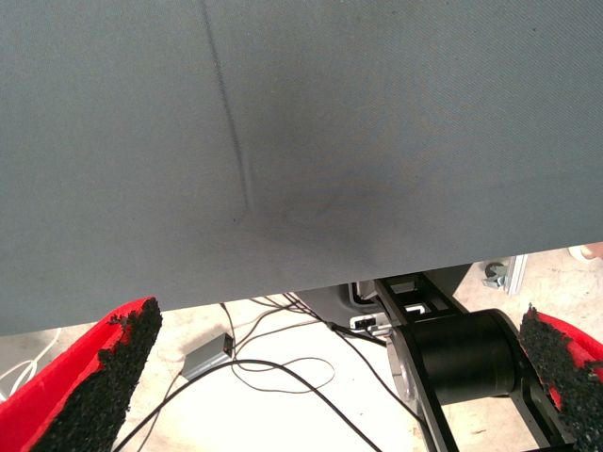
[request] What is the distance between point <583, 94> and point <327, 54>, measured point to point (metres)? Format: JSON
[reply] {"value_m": 0.155}
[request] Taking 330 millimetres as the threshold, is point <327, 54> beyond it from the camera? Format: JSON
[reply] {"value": false}
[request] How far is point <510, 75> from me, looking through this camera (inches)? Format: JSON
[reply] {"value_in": 8.1}
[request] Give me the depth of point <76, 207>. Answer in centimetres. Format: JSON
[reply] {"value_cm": 21.7}
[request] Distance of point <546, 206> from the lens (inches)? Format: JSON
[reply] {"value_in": 9.8}
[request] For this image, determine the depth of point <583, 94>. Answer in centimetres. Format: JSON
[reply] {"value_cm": 21.6}
